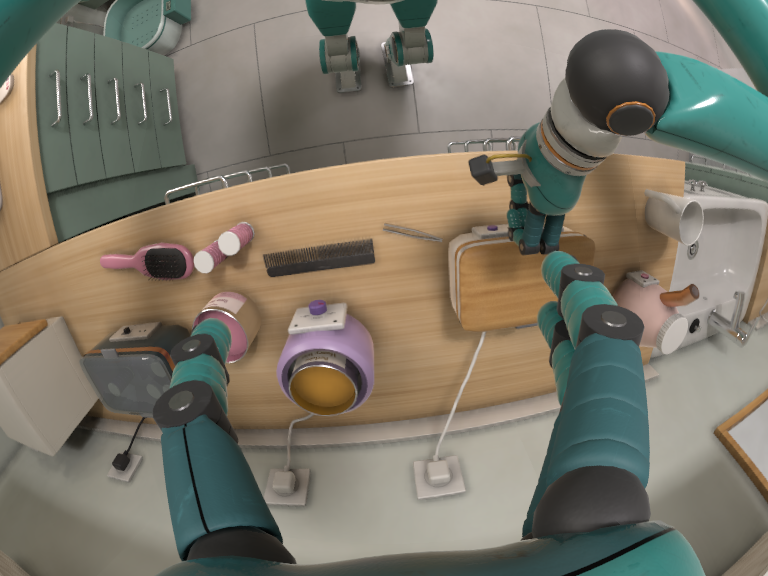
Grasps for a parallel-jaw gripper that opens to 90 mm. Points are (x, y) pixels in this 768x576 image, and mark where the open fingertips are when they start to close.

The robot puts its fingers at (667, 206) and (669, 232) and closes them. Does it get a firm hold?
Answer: No

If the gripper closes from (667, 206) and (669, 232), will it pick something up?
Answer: No

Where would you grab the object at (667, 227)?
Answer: [[665, 239], [674, 191]]

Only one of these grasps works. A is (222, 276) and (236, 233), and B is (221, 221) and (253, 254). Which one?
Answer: B

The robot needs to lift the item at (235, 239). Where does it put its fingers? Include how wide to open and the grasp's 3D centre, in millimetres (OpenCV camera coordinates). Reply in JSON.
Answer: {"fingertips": [[227, 222], [247, 253]], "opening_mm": 55, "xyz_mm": [-215, -73, 443]}

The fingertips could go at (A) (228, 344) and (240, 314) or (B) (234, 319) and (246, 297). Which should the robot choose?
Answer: B

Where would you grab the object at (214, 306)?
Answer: [[238, 329], [265, 321]]

